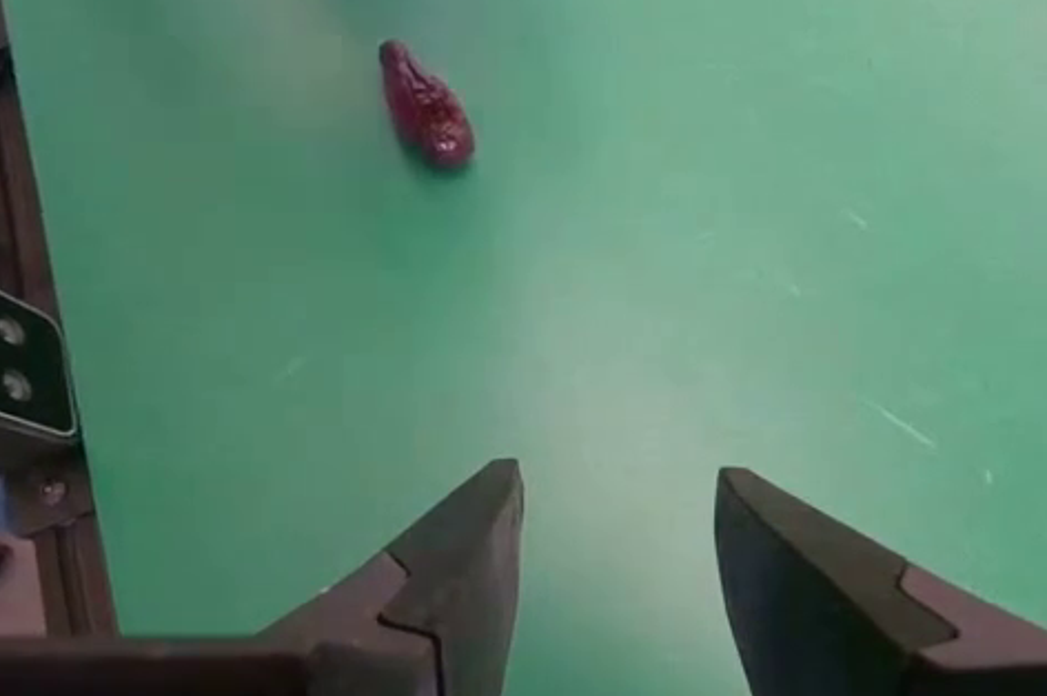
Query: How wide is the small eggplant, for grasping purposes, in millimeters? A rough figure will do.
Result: 22 millimeters
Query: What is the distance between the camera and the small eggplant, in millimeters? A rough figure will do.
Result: 245 millimeters
